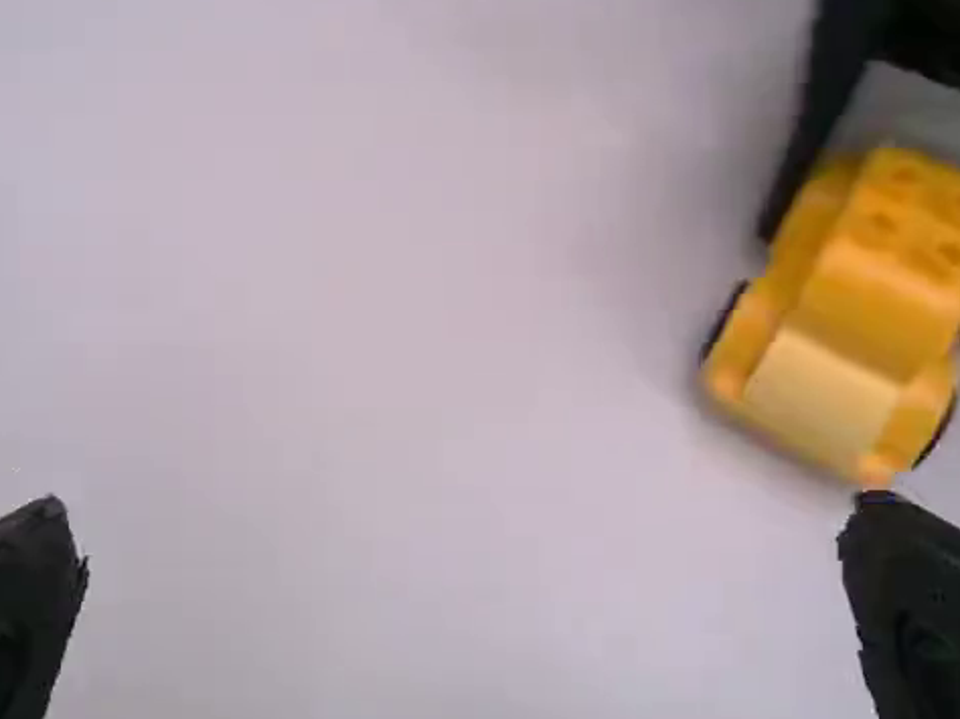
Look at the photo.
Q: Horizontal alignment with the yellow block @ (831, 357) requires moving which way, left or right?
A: right
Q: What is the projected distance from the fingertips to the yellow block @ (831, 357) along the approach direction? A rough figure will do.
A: 10 cm
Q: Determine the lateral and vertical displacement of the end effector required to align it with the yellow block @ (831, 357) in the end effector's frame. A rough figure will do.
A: right: 9 cm; down: 4 cm
